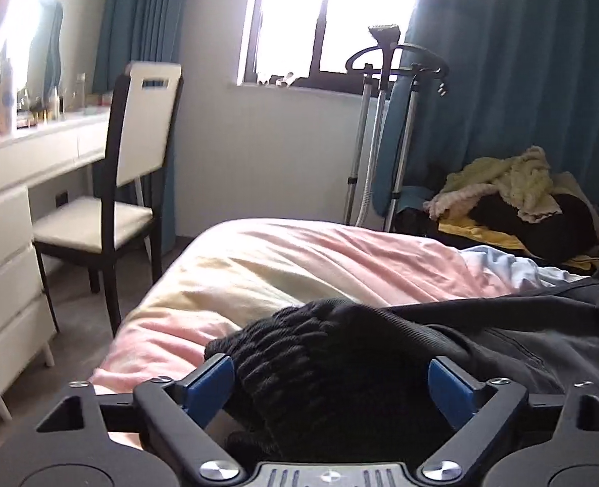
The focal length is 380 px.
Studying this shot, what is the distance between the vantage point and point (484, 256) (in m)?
0.60

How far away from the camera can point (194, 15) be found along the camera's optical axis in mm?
1487

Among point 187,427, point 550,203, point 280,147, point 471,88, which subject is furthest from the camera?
point 280,147

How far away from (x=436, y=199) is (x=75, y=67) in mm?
1652

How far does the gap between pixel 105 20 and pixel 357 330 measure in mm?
1917

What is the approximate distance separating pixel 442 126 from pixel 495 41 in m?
0.47

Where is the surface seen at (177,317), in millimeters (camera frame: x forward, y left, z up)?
(393, 134, -78)

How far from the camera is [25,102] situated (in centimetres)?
104.2

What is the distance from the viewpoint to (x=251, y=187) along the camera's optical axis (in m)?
1.76

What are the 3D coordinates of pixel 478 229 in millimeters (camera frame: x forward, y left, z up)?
(1211, -616, 57)

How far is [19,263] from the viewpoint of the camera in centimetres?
86.2

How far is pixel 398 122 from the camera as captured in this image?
4.270ft

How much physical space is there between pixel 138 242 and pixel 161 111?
1.419 feet

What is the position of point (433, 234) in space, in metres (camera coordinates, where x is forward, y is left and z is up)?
(1.238, -0.454, 0.036)

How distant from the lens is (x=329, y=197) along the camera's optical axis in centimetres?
171.6

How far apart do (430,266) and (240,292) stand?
0.29 m

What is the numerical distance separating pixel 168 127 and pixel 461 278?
3.258ft

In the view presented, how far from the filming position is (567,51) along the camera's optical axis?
1.23 meters

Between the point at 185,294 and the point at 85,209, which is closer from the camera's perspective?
the point at 185,294

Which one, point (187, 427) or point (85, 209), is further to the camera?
point (85, 209)

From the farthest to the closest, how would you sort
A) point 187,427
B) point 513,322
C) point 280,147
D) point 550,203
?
1. point 280,147
2. point 550,203
3. point 513,322
4. point 187,427

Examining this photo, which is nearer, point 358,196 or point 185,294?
point 185,294

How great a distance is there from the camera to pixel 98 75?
149.7 centimetres
